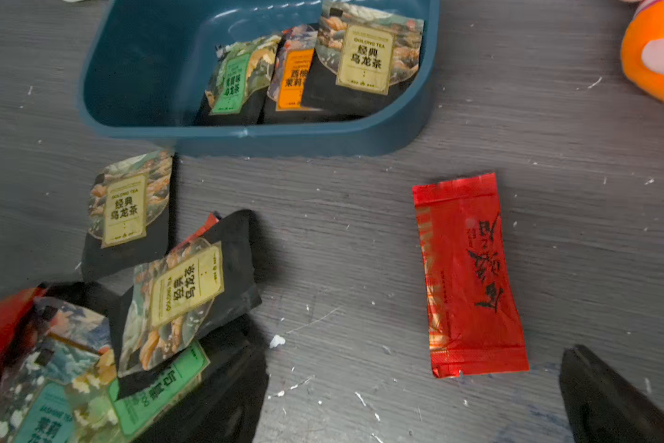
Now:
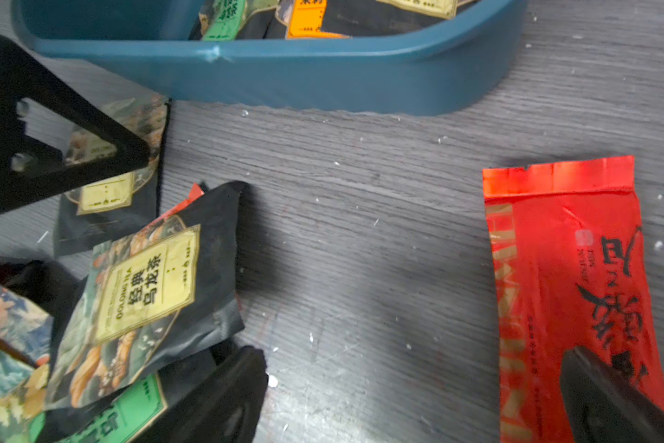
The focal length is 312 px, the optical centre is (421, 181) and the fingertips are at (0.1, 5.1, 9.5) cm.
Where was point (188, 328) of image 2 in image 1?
[223, 307]
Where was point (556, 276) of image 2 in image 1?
[455, 246]
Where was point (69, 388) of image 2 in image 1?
[138, 359]
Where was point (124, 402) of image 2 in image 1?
[178, 363]
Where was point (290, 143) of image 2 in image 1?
[283, 177]
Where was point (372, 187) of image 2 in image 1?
[344, 203]
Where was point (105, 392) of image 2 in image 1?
[168, 355]
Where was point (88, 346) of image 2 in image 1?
[146, 331]
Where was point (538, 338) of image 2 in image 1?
[447, 282]
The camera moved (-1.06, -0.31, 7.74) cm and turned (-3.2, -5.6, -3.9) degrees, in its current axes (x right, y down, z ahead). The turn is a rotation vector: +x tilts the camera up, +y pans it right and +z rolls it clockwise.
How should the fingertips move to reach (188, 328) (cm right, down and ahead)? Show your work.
Same point in image 1: (223, 307)
Lens distortion: small
Without the rotation = (223, 307) rotated by (3.2, 5.6, 3.9) degrees = (260, 269)
Disparity in x = 260 - 188 = 72 px
Pixels from centre = 260 - 421 = -161 px
Depth = (focal length * move right - pixels from centre * move ahead) / disparity = (312 * (-1.06) - (-161) * 7.74) / 72 = (-330.72 - (-1246.14)) / 72 = 915.42 / 72 = 12.7 cm
Right of the camera: about -9.4 cm
Down from the camera: about 5.6 cm
From the fingertips = (right, down, depth) - fingertips = (-9.4, 5.6, 12.7) - (0.1, 5.1, 9.5) = (-9.5, 0.5, 3.2) cm
Would the fingertips close on that exact spot? no
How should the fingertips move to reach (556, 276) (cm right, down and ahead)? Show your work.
Same point in image 1: (455, 246)
Lens distortion: small
Without the rotation = (455, 246) rotated by (3.2, 5.6, 3.9) degrees = (482, 232)
Disparity in x = 482 - 556 = -74 px
Pixels from centre = 482 - 421 = 61 px
Depth = (focal length * move right - pixels from centre * move ahead) / disparity = (312 * (-1.06) - 61 * 7.74) / (-74) = (-330.72 - 472.14) / (-74) = -802.86 / (-74) = 10.8 cm
Right of the camera: about 4.7 cm
Down from the camera: about 3.1 cm
From the fingertips = (right, down, depth) - fingertips = (4.7, 3.1, 10.8) - (0.1, 5.1, 9.5) = (4.6, -2.0, 1.3) cm
Would the fingertips close on that exact spot? no
